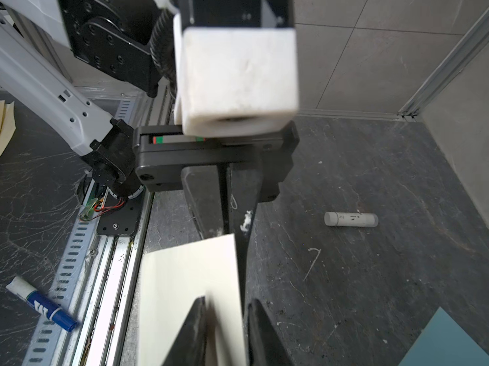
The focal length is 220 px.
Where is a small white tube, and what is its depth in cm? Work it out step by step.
Pixel: (351, 219)
Edge pixels: (324, 218), (378, 220)
Size in pixels = sqrt((378 - 324)**2 + (220 - 218)**2) = 54 px
Physical size ~ 10.5 cm
Distance = focal length * physical size / size in pixels = 220 * 10.5 / 54 = 42.8 cm
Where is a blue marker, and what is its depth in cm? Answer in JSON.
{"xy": [51, 311], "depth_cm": 33.0}
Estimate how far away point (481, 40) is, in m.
0.511
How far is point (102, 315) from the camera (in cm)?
35.0
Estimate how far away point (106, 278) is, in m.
0.382
